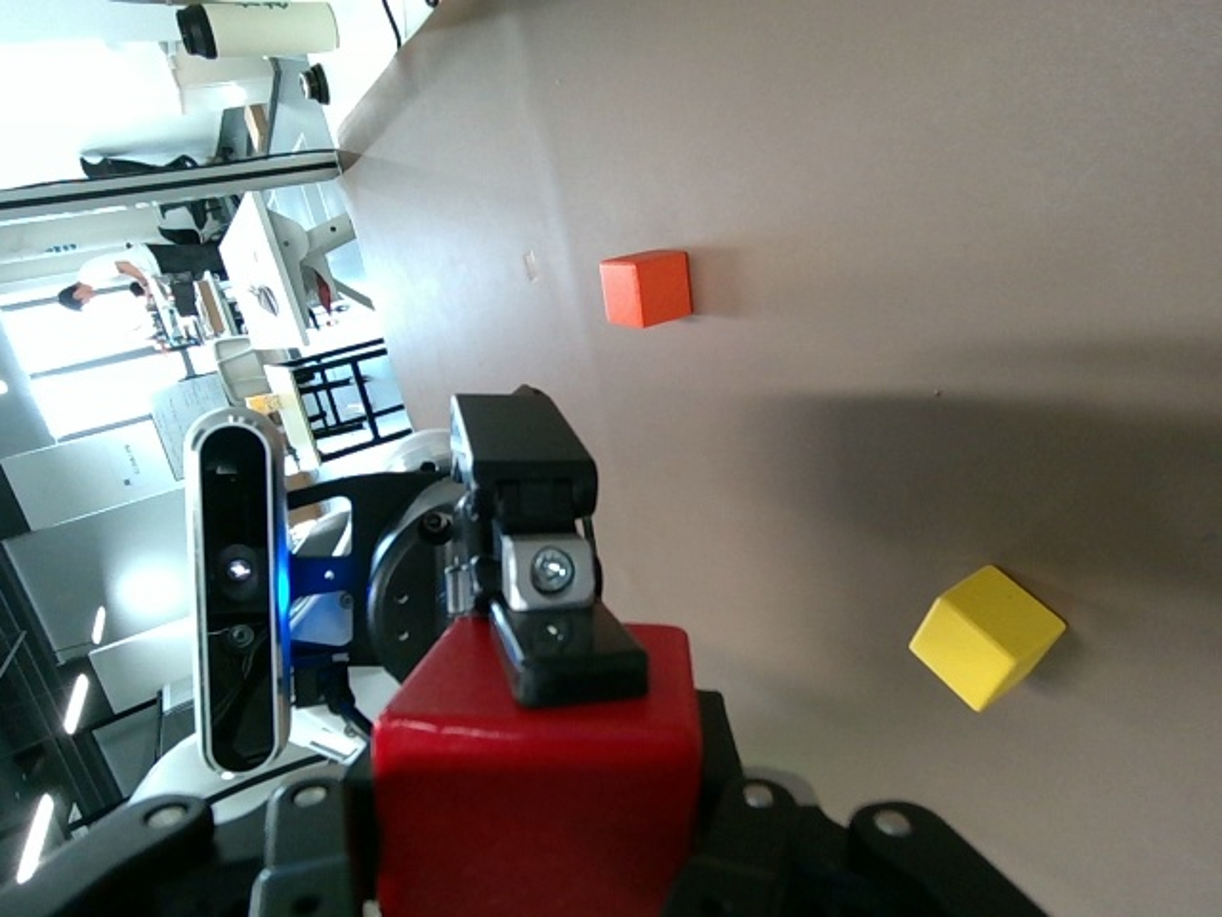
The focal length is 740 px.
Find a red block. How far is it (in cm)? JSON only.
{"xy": [516, 810], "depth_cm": 11.6}
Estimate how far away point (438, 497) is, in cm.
24.3
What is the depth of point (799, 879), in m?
0.099
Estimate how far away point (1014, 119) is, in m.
0.332
